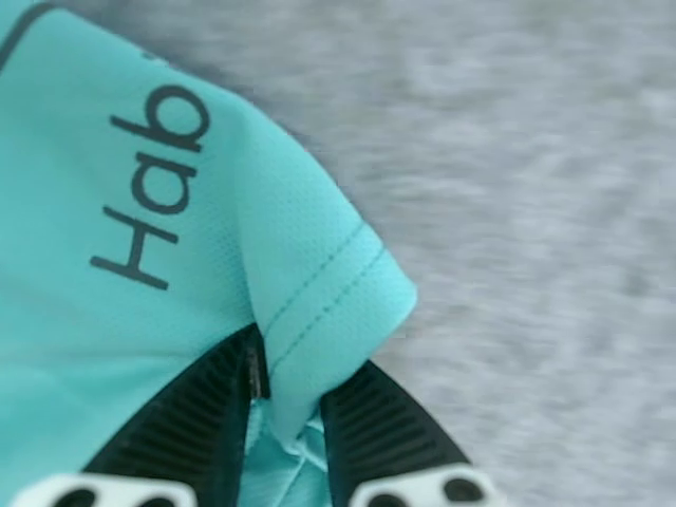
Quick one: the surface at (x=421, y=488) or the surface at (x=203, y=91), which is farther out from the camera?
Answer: The surface at (x=203, y=91).
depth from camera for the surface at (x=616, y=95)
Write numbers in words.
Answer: One hundred two millimetres.
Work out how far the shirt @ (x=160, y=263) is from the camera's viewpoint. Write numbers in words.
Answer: One hundred eleven millimetres.
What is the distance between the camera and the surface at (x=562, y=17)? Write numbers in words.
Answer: Ninety-nine millimetres.
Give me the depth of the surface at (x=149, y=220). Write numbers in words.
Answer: One hundred eight millimetres.
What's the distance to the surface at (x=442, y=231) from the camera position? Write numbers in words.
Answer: One hundred twelve millimetres.
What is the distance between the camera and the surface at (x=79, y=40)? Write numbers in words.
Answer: Ninety-nine millimetres.
